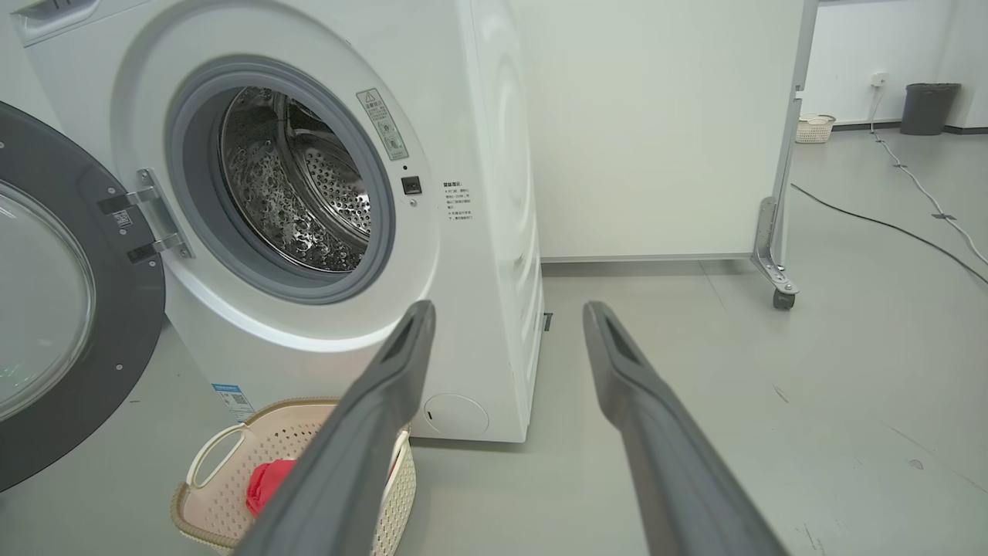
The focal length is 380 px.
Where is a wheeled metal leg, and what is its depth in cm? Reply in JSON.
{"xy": [783, 298], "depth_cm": 89.6}
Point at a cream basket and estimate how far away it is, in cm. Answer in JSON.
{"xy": [211, 516], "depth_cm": 51.5}
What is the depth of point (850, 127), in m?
2.473
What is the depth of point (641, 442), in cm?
7.1
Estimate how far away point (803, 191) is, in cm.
164.2
